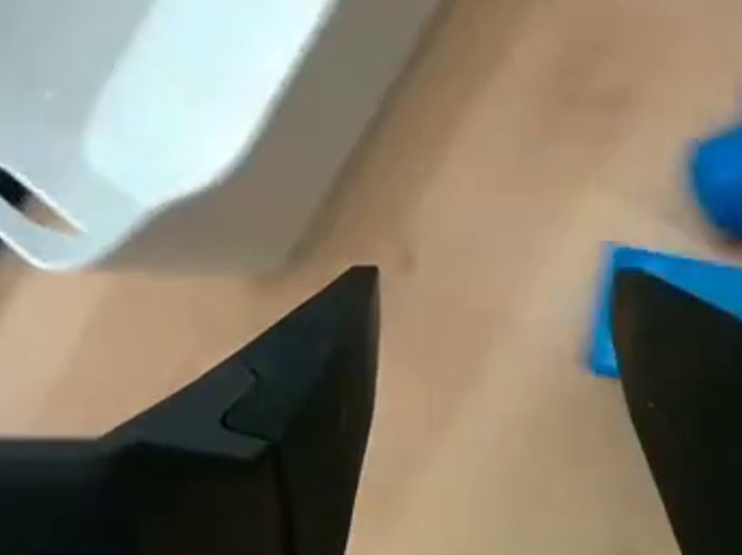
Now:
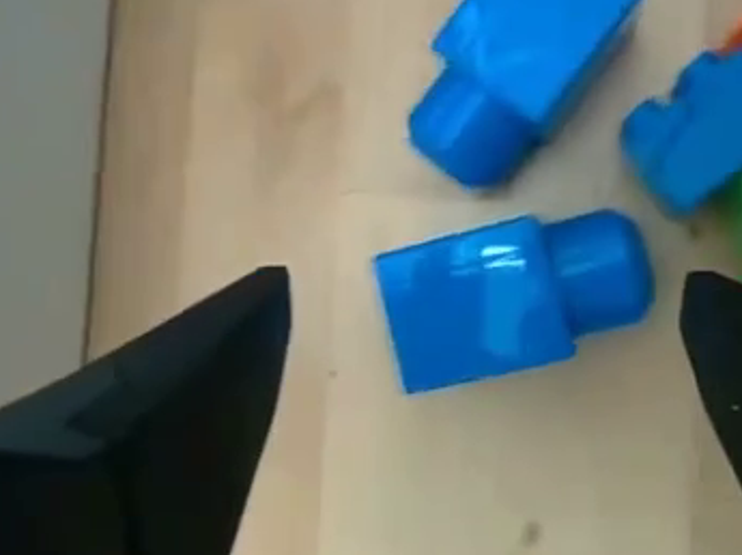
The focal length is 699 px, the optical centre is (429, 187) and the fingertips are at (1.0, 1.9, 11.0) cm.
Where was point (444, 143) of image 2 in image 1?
[718, 179]
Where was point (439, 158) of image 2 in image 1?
[706, 190]
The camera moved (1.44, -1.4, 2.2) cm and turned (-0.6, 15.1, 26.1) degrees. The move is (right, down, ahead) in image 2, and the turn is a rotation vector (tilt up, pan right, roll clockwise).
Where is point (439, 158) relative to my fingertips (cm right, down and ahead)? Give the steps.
In image 1: (706, 190)
Lens distortion: small
Corrected for the turn = (706, 190) rotated by (0.6, -15.1, -26.1) degrees = (488, 108)
Disparity in y = 108 - 158 = -50 px
Pixels from centre = 108 - 187 = -79 px
Depth = (focal length * move down - pixels from centre * move ahead) / disparity = (699 * (-1.4) - (-79) * 2.2) / (-50) = (-978.6 - (-173.8)) / (-50) = -804.8 / (-50) = 16.1 cm
Right of the camera = (x - centre x) * depth / focal length = (439 - 429) * 16.1 / 699 = 0.2 cm
Down from the camera = (y - centre y) * depth / focal length = (158 - 187) * 16.1 / 699 = -0.7 cm
Offset = (right, down, depth) - fingertips = (0.2, -0.7, 16.1) - (1.0, 1.9, 11.0) = (-0.8, -2.6, 5.1) cm
Between the fingers? no
